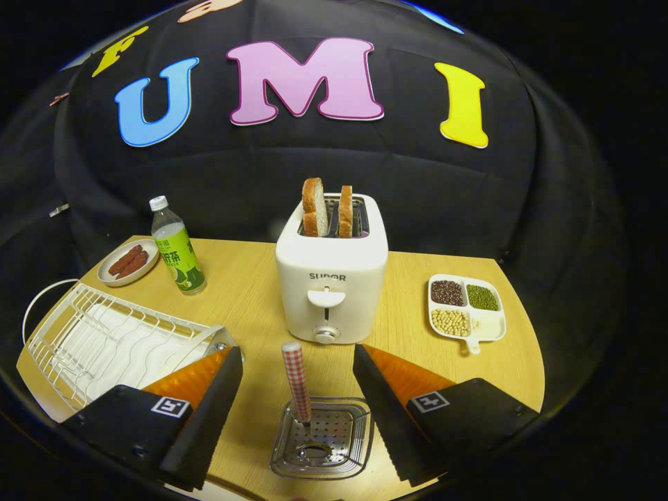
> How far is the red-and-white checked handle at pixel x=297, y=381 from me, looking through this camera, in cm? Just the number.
13.4
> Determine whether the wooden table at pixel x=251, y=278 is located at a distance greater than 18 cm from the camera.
Yes
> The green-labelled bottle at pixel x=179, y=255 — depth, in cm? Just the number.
31.6
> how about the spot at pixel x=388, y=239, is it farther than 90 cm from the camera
No
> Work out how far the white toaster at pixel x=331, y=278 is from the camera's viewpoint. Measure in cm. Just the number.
21.7
